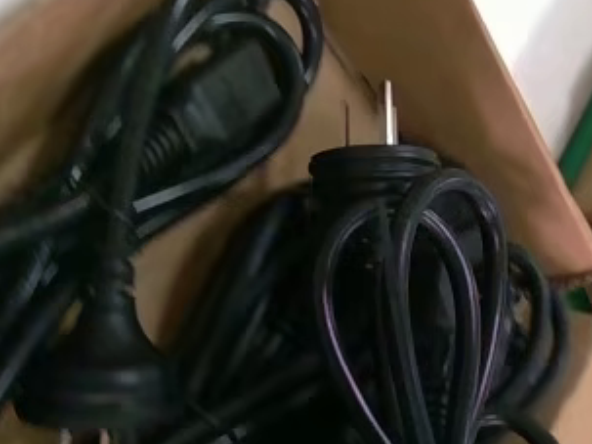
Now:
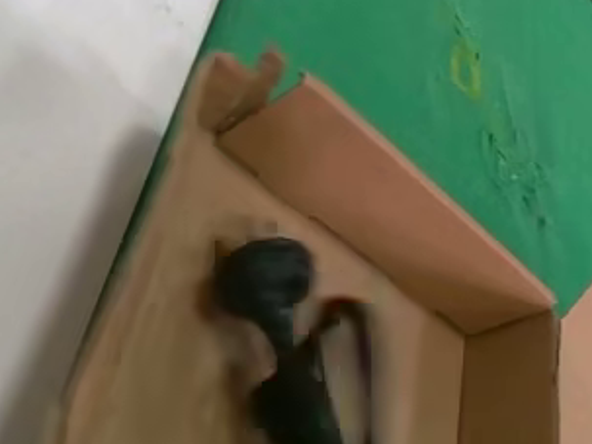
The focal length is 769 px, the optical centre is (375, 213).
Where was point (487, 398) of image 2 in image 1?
out of view
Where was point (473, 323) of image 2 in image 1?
out of view
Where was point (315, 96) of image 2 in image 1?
out of view
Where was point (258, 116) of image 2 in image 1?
out of view
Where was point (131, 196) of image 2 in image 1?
out of view
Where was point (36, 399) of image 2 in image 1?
out of view
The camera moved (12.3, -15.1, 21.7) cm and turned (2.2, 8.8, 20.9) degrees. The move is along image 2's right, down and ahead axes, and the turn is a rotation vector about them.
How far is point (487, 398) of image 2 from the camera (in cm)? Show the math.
Match in image 1: out of view, so can't triangulate
Depth ~ 36.6 cm
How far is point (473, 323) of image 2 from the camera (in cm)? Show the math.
Match in image 1: out of view, so can't triangulate
Depth ~ 38.4 cm
